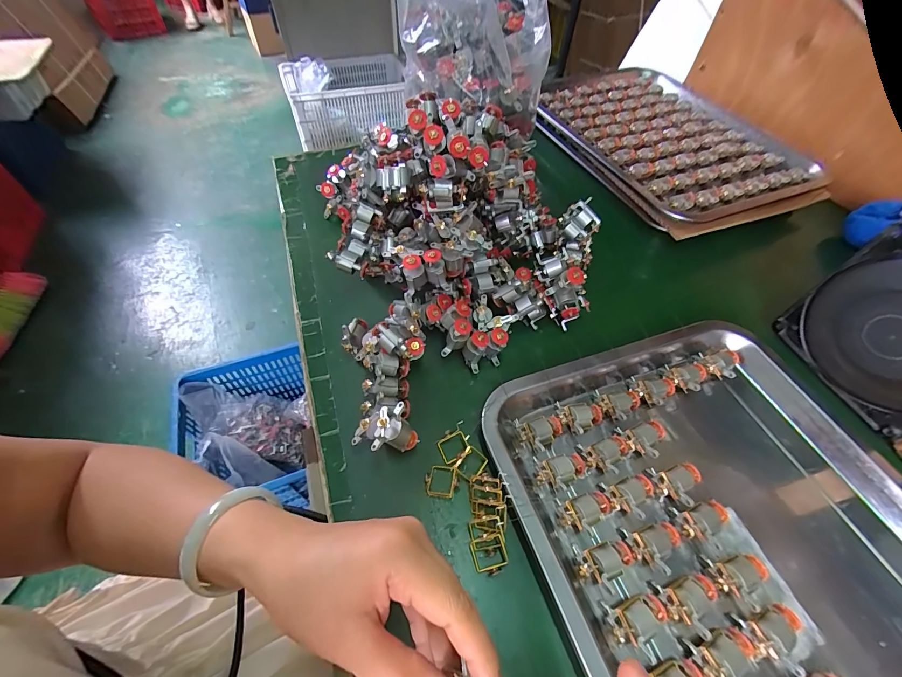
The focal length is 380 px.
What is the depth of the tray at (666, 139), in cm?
50.4
